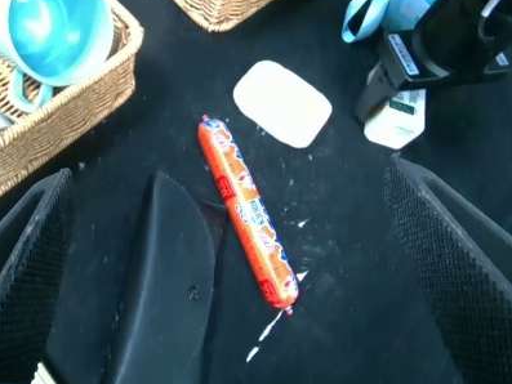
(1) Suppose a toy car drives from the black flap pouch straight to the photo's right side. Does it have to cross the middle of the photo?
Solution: yes
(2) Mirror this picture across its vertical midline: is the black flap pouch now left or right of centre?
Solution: right
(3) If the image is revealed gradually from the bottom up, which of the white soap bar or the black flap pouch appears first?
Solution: the black flap pouch
